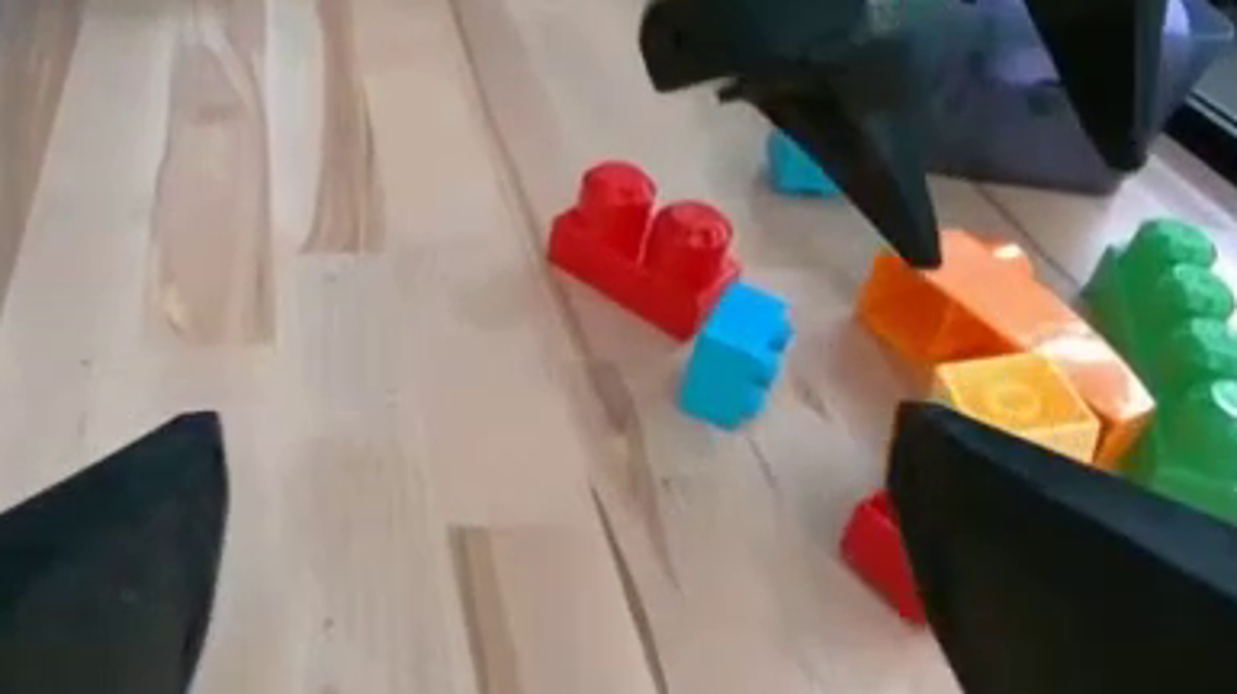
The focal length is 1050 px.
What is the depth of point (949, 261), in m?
0.362
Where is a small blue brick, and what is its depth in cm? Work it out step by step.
Location: (740, 345)
Edges: (710, 421), (766, 291)
Size in the image = √((766 - 710)² + (421 - 291)²) = 142 px
Real size ≈ 4.5 cm
Depth = focal length · real size / size in the image = 1050 · 4.5 / 142 = 33.3 cm
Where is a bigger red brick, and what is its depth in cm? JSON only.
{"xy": [634, 245], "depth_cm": 37.2}
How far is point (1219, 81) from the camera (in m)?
2.637
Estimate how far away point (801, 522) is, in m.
0.308
